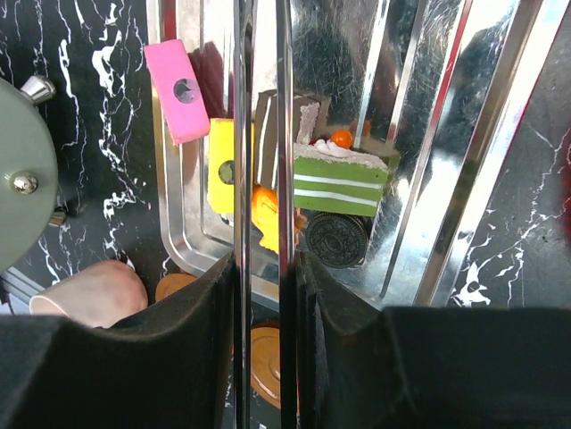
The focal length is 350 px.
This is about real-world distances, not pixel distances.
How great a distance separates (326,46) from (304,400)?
0.20 m

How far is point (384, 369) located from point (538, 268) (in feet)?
0.76

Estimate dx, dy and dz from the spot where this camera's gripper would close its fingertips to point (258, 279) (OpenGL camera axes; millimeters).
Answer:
(-18, -40, -174)

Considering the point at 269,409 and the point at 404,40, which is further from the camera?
the point at 269,409

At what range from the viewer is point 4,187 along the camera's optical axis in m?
0.33

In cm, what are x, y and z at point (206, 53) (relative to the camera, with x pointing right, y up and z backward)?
(-5.9, 12.2, -26.0)

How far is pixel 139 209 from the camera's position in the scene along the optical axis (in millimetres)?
366

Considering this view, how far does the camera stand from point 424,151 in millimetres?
219

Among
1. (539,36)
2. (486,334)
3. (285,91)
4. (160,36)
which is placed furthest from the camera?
(160,36)

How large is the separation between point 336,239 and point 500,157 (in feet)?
0.38

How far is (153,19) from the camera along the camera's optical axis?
26.1cm

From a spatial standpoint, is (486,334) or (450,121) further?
(450,121)

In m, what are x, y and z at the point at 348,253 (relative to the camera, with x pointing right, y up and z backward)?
(0.045, -0.026, -0.256)

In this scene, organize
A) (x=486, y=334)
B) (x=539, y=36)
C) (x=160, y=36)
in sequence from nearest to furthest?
(x=486, y=334) < (x=539, y=36) < (x=160, y=36)

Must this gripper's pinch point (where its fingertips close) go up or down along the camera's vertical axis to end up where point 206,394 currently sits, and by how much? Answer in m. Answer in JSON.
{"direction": "down", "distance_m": 0.021}

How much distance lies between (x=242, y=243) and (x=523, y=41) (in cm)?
17.5

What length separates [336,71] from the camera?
225 mm

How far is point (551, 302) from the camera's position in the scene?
0.22 meters

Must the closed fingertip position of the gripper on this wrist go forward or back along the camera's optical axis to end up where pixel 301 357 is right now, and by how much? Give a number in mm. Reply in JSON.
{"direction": "back", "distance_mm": 48}

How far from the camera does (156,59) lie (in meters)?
0.24

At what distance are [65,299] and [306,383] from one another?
34.1 centimetres

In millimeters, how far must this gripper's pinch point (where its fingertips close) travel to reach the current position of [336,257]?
123

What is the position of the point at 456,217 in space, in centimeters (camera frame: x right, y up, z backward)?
(10.9, 0.0, -22.3)

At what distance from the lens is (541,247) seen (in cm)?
21.1

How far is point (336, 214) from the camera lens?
25.0cm

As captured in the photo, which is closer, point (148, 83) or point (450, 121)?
point (450, 121)

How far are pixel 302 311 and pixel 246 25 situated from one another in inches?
3.97
